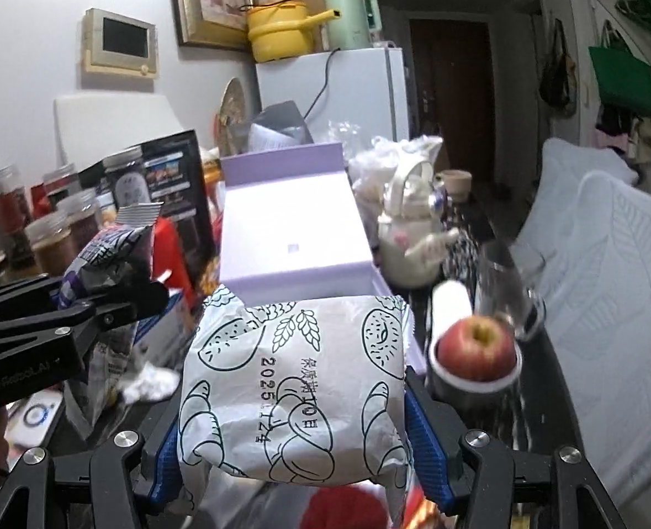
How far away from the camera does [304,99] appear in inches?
42.24

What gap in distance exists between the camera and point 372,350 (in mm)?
91

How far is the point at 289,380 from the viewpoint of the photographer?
8.3 centimetres

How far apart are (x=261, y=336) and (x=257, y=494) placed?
9.49 inches

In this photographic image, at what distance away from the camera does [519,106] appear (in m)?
2.698

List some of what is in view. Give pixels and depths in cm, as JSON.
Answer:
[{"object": "white printed bread bag", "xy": [296, 388], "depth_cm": 8.2}, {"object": "tabletop", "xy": [538, 401], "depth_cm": 29.8}]

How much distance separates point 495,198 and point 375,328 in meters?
3.646

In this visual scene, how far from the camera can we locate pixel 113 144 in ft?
1.828

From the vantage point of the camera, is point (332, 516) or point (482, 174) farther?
point (482, 174)

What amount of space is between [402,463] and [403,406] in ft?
0.052

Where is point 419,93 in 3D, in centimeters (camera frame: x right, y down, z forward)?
(107.0, -191.4, 336.5)

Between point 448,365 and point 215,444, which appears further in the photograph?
point 448,365

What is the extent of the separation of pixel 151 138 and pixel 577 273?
2.908ft

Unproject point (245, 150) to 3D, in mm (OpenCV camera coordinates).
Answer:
(-191, -279, 780)

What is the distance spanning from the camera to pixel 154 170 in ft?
1.652

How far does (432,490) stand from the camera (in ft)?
0.218

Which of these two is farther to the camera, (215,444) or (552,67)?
(552,67)

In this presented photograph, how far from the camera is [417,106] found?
344.1 cm
